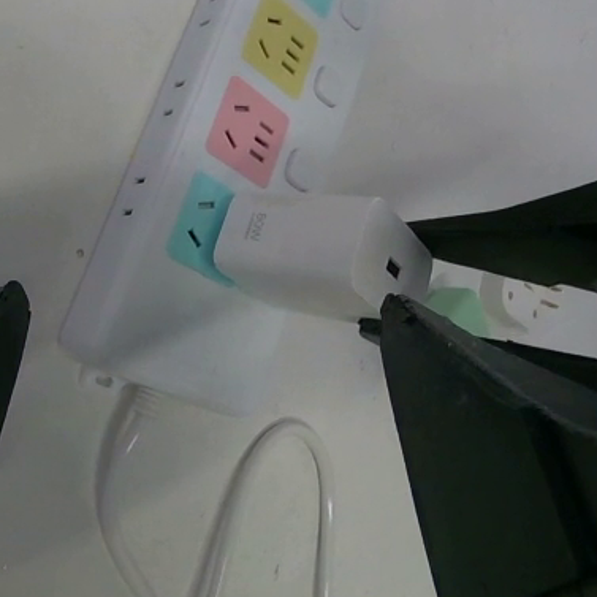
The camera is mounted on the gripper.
the white power strip at (262, 81) L-R distance from jaws (mm; use signs: + is right): 19
measured fingertip distance to the white plug at (320, 255) (mm): 58
the white power strip at (262, 81) forward distance from tips along the gripper's axis (mm): 125
